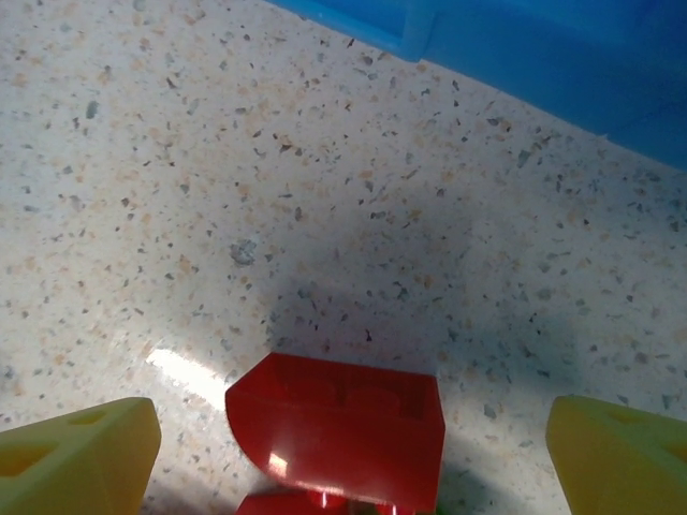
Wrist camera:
- What is the distance between the camera and the spot at column 41, row 398? Measure in inches. Number only.
= 5.3
- Work out how far the spot at column 473, row 398 is from the camera's viewpoint. Measure in inches. Number only.
= 4.5
- From the spot at column 145, row 431, how far is the red brick at pixel column 338, row 424? Measure in inches. Number only.
= 1.6
- From the camera's point of view, which is nearer: the red brick at pixel column 338, row 424 or the spot at column 273, row 319?
= red brick at pixel column 338, row 424
- I need to know: is the spot at column 476, row 481 over 6.6 inches from the camera?
= no
- Given the spot at column 145, row 431 and the spot at column 366, row 234, return the one farther from the camera.
= spot at column 366, row 234
